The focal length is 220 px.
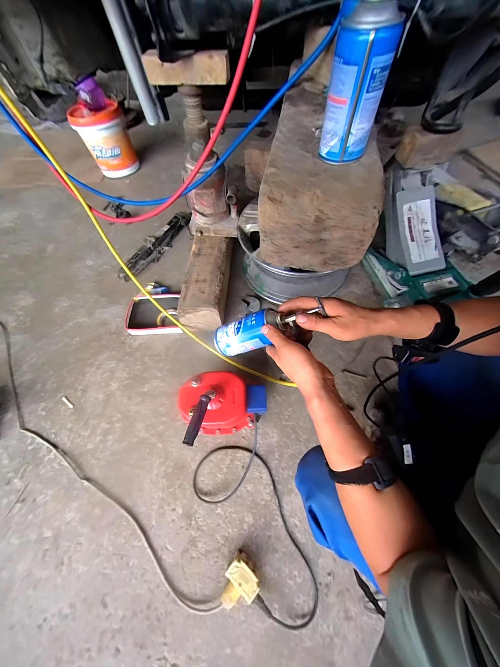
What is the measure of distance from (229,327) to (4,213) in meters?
1.592

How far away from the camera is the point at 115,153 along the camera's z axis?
1.159 meters

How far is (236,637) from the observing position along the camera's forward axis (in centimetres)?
48.4

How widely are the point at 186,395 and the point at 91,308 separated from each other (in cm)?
66.7

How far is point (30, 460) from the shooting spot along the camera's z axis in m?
0.656

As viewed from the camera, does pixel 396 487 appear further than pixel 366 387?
No

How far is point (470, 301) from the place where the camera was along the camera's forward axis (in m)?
0.331

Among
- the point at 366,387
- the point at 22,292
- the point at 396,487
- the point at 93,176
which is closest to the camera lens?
the point at 396,487

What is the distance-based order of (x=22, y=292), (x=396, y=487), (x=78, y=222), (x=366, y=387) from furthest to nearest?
(x=78, y=222) > (x=22, y=292) > (x=366, y=387) > (x=396, y=487)

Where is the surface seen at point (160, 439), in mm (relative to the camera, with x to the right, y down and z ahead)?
(-275, 325, 666)

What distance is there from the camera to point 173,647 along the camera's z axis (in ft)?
1.582

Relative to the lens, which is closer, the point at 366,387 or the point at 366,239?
the point at 366,239

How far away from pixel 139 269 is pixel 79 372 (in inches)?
18.21

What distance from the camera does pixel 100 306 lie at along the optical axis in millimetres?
893

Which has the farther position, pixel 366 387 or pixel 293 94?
pixel 366 387

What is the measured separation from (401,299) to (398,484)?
641mm

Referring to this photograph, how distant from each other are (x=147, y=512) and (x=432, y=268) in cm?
116.0

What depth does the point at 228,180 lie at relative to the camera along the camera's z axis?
118.2 centimetres

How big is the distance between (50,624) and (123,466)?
0.323 metres

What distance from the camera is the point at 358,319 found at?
0.324 metres

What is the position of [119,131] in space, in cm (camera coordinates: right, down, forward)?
(-67.9, -105.3, 113.4)

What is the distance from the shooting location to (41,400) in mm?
729

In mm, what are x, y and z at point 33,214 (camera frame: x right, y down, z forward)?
(-1145, -629, 1146)
